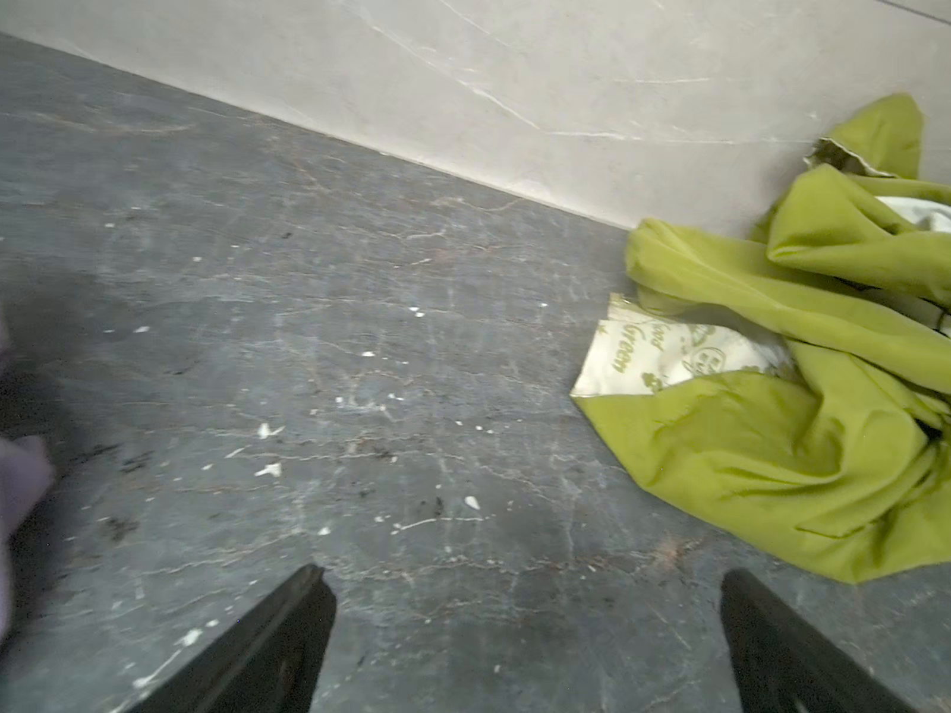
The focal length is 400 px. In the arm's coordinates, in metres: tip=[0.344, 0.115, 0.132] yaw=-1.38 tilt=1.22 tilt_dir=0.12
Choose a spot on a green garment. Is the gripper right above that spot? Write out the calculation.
Green garment: at (770, 461)
Going straight down, the gripper lands at: (465, 664)
Error right in the image ≈ 0.172 m
Error up in the image ≈ 0.093 m
Image right, in the arm's axes = (cos(yaw), sin(yaw)) = (cos(-1.38), sin(-1.38)) = (0.190, -0.982)
Image up, in the arm's axes = (-sin(yaw), cos(yaw)) = (0.982, 0.190)
Move = error right · image right + error up · image up = 0.172 · (0.190, -0.982) + 0.093 · (0.982, 0.190) = (0.124, -0.151) m
New position = tip + move = (0.344, 0.115) + (0.124, -0.151) = (0.468, -0.036) m
Length of the move = √(0.124² + (-0.151)²) = 0.195 m
Lined up (within 0.02 m)? 0.195 ≥ 0.02, so no
